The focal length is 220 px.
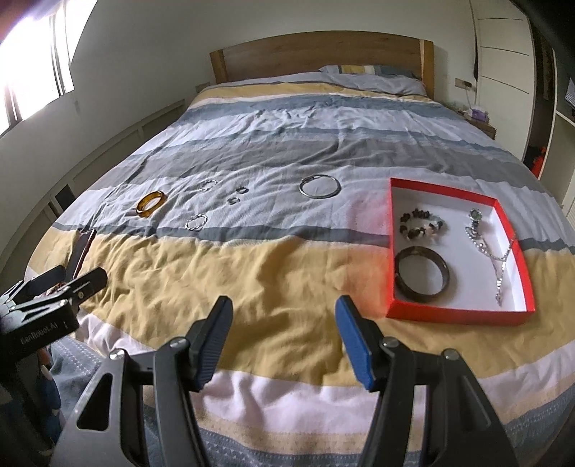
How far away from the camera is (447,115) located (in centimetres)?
69.9

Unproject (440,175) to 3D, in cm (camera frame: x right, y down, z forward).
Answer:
(30.3, -12.9, 33.6)

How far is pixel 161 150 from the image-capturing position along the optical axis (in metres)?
0.683

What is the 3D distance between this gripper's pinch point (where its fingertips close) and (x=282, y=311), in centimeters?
8.5

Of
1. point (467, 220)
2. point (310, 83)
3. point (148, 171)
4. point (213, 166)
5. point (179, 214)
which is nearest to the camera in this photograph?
point (467, 220)

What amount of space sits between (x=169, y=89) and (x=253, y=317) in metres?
2.227

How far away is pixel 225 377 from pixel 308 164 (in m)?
0.387

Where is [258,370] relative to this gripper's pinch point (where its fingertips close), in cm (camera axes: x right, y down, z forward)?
(-2.5, 8.1, 4.7)

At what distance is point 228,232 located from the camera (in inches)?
12.22

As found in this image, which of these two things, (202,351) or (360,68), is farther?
(360,68)

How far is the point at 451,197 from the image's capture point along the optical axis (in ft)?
0.878

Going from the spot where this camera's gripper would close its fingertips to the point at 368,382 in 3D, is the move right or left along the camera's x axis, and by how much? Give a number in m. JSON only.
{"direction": "right", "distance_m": 0.029}

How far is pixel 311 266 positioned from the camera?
0.819ft

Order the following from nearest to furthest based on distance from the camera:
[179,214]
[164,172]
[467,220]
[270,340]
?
[270,340] < [467,220] < [179,214] < [164,172]

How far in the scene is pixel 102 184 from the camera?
0.593 metres

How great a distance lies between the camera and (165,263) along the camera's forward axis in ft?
0.926

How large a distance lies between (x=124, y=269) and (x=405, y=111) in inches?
42.48

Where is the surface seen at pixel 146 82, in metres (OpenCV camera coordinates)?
(-1.148, -1.325, 1.193)

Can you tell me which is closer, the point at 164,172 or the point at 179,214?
the point at 179,214

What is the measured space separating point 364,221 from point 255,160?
29.2cm

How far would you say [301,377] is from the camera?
0.169 meters

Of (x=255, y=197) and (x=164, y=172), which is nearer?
(x=255, y=197)

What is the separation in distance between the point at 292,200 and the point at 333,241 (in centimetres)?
10.7

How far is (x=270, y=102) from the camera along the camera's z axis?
3.198 ft

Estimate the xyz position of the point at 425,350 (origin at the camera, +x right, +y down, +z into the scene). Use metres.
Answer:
(0.133, 0.102, 0.158)

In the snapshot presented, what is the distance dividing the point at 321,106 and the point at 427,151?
1.832ft

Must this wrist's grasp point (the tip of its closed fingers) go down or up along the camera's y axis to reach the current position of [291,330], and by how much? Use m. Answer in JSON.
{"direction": "down", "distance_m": 0.047}
